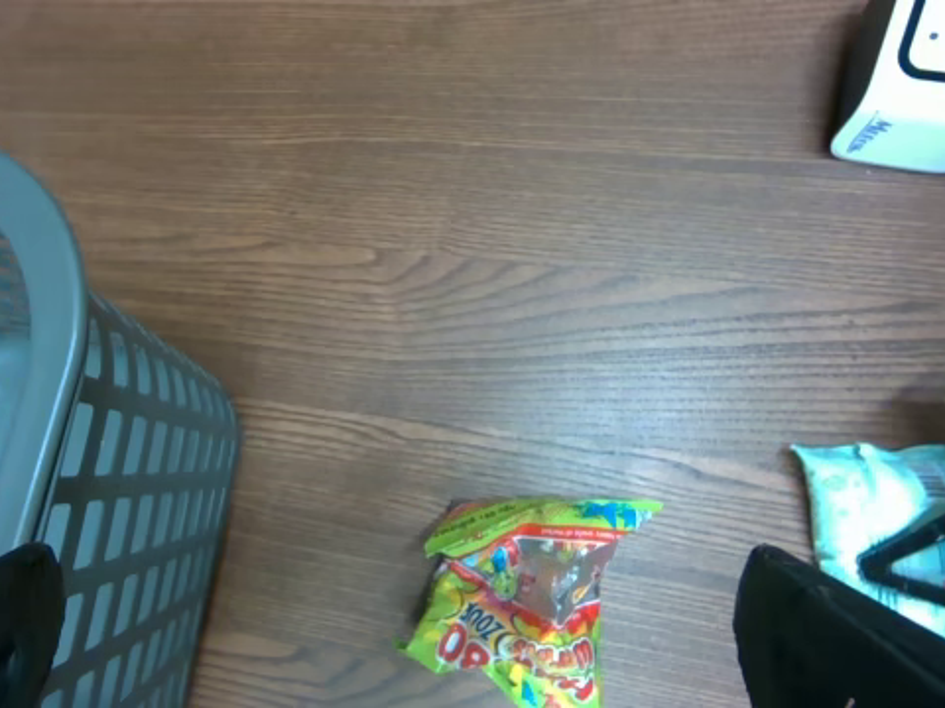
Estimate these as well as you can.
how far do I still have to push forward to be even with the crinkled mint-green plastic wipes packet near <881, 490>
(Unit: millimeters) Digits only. 237
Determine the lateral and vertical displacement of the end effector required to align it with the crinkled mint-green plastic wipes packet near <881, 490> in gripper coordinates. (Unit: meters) 0.296 right; 0.169 down
